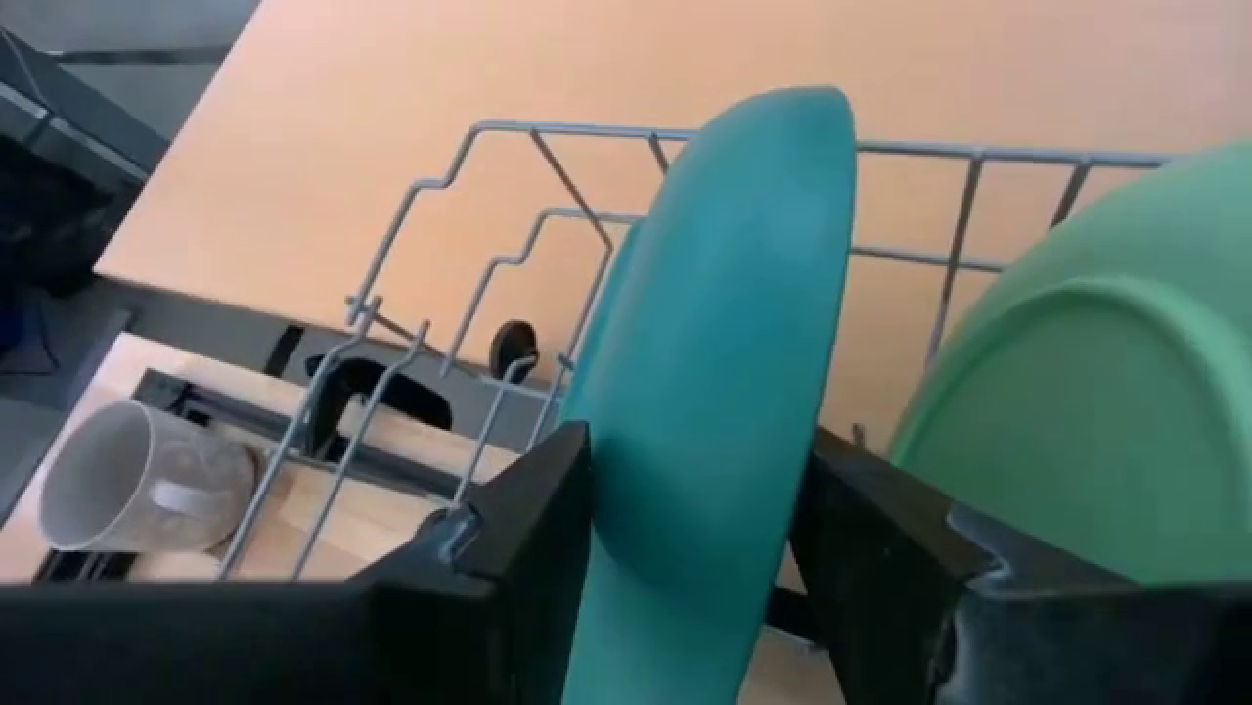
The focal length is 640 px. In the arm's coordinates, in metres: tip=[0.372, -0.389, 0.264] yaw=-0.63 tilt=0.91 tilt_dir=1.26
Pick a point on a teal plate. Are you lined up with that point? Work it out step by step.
Teal plate: at (715, 375)
Spot straight below the gripper: (685, 460)
Error right in the picture ≈ 0.011 m
Error up in the picture ≈ 0.005 m
Picture right, in the arm's axes = (cos(yaw), sin(yaw)) = (cos(-0.63), sin(-0.63)) = (0.808, -0.589)
Picture up, in the arm's axes = (-sin(yaw), cos(yaw)) = (0.589, 0.808)
Move = error right × picture right + error up × picture up = 0.011 × (0.808, -0.589) + 0.005 × (0.589, 0.808) = (0.012, -0.002) m
Goal = tip + move = (0.372, -0.389) + (0.012, -0.002) = (0.384, -0.391) m
Length of the move = √(0.012² + (-0.002)²) = 0.012 m
Lined up (within 0.02 m)? 0.012 < 0.02, so yes
